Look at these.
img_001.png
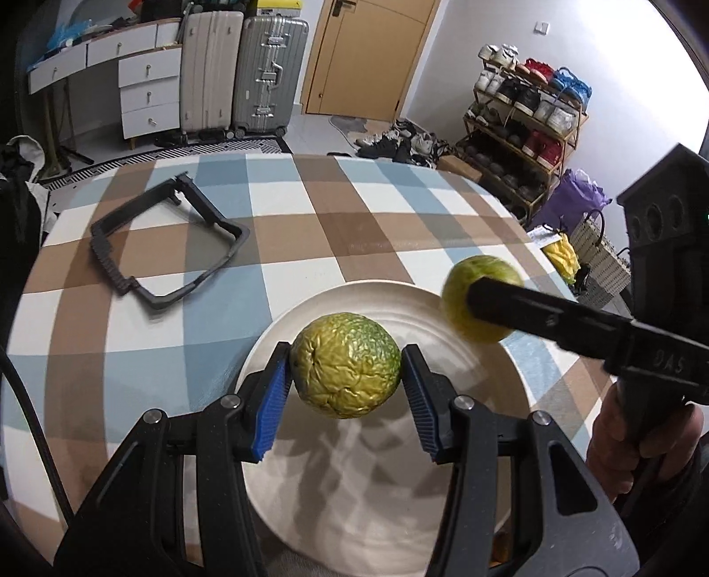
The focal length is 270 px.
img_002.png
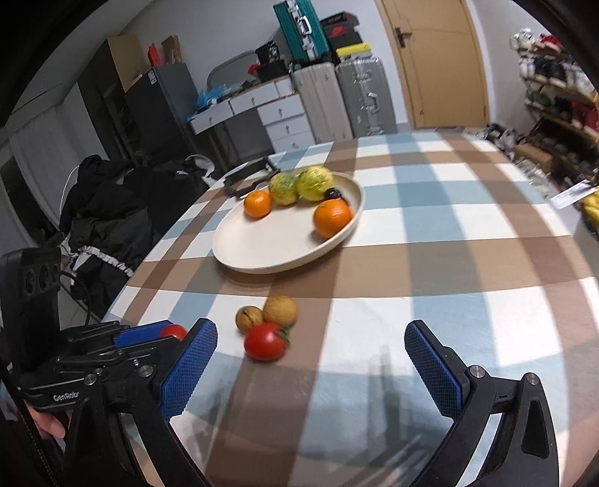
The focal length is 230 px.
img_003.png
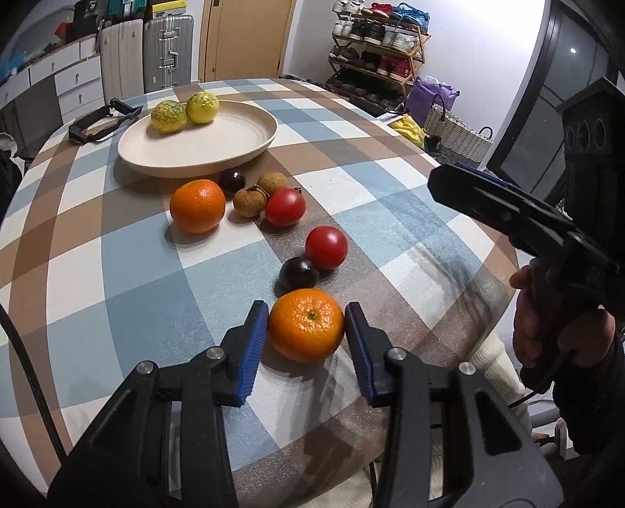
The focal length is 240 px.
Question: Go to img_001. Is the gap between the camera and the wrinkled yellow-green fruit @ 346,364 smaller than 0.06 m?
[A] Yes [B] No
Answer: B

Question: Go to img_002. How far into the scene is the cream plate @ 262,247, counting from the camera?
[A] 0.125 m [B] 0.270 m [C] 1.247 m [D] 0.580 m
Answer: B

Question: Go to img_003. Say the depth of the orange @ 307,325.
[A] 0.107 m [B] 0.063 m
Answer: A

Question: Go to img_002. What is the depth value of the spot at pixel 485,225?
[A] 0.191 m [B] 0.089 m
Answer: A

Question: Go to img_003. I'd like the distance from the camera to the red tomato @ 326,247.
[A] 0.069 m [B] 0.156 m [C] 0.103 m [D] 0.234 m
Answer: B

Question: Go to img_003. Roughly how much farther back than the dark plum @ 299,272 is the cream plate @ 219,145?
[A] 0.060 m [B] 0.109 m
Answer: B

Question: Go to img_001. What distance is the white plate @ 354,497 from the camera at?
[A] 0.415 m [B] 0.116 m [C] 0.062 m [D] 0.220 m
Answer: B

